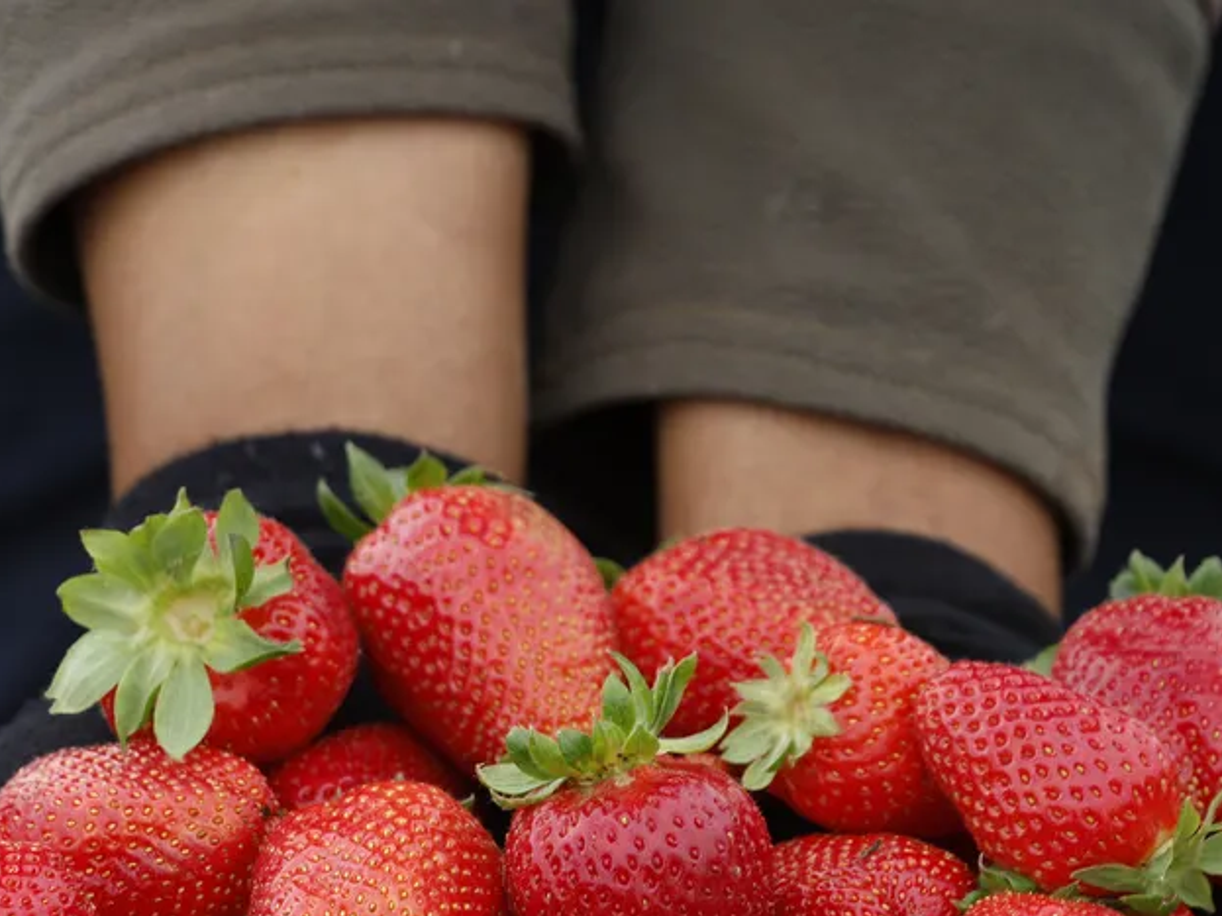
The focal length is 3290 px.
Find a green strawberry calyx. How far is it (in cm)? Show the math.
Position in the image: (167, 620)
Endpoints: (116, 738), (246, 499)
Apparent size = sqrt((246 - 116)^2 + (738 - 499)^2) = 272 px
True size ≈ 3.5 cm
Depth = focal length * true size / apparent size = 3290 * 3.5 / 272 = 42.3 cm
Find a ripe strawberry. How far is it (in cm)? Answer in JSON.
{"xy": [638, 903], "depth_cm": 40.3}
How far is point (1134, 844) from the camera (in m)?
0.418
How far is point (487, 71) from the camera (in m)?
0.465
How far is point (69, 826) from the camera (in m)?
0.421
